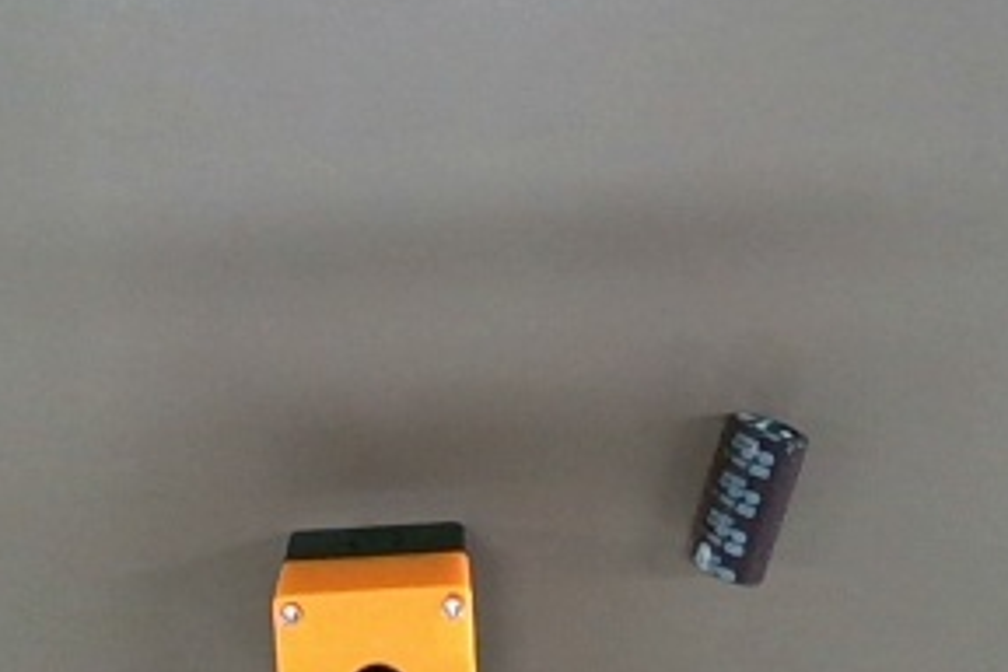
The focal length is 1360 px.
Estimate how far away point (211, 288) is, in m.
0.53
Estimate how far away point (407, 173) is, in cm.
52.4
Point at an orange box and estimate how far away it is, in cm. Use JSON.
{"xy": [372, 600], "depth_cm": 48.8}
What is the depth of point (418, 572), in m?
0.50
